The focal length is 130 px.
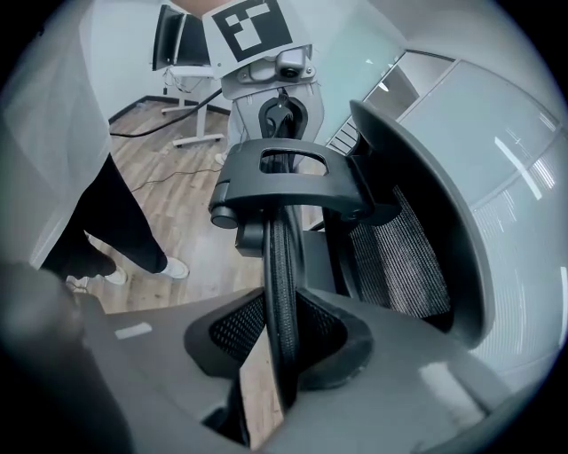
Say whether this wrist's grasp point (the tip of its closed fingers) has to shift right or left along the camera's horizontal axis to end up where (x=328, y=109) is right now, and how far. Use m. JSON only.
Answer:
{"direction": "right", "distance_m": 0.759}

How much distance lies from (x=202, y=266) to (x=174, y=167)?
1.016 m

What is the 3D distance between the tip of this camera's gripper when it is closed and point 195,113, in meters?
2.666

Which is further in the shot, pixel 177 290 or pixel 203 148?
pixel 203 148

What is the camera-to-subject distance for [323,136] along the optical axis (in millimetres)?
2284

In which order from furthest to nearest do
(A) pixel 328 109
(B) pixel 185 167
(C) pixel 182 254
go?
(A) pixel 328 109 > (B) pixel 185 167 > (C) pixel 182 254

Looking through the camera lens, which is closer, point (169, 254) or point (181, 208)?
point (169, 254)

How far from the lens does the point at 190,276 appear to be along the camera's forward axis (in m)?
0.775

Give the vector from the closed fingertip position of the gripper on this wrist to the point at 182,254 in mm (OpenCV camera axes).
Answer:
(-717, 152, 702)

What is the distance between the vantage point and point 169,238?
2.622ft

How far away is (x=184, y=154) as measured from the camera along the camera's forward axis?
1141 mm

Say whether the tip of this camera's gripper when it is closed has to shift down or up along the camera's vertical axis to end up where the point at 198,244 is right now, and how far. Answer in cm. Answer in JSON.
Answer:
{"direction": "down", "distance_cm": 8.8}

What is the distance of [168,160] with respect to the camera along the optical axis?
1026mm

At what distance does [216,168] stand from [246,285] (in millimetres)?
1170

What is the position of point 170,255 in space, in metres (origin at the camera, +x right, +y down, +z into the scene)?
(-0.797, 0.215, 0.765)

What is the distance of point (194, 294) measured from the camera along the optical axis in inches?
28.93

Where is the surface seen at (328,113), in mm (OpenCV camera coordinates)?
(770, -1939, 1875)

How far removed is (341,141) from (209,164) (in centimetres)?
276.7

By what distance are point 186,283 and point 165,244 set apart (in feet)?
1.060

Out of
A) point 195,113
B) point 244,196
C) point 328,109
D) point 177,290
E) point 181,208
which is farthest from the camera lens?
point 328,109

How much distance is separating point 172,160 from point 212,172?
455 mm

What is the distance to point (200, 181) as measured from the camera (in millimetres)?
1111

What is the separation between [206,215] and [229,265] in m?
0.450

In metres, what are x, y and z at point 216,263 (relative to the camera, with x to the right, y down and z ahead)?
(-0.496, 0.280, 0.894)

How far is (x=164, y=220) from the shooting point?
0.831 metres

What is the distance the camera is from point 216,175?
1226 millimetres
